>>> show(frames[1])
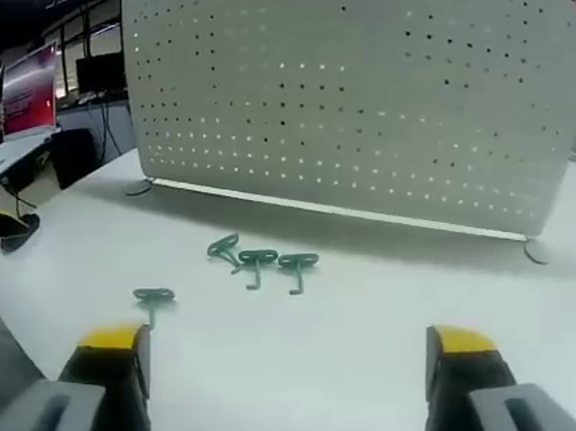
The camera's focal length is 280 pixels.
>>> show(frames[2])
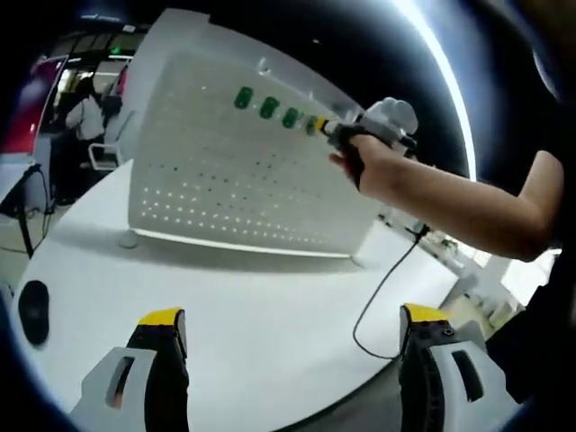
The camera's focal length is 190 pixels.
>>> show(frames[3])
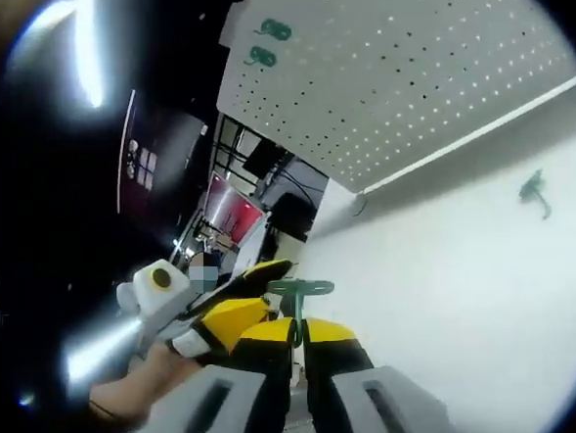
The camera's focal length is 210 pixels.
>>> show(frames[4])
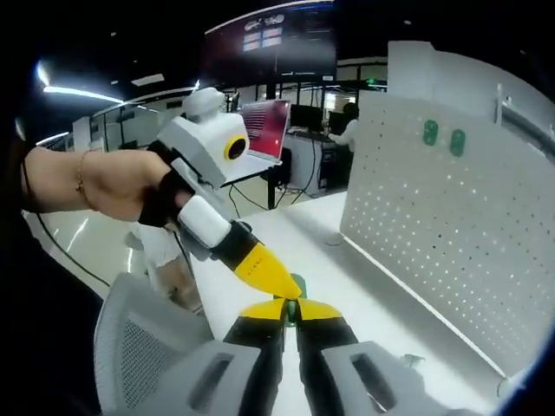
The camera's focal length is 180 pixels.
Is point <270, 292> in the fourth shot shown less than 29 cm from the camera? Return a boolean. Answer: true
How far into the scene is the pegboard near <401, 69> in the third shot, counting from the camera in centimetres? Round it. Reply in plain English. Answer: Depth: 18 cm.
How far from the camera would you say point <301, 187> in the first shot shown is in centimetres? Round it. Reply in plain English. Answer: Its depth is about 41 cm.
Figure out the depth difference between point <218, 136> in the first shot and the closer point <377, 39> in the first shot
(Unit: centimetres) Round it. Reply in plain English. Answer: Depth difference is 14 cm.
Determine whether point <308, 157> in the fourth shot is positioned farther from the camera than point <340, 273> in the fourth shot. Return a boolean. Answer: true
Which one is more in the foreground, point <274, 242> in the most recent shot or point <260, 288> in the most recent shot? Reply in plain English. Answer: Point <260, 288> in the most recent shot, by the look of it.
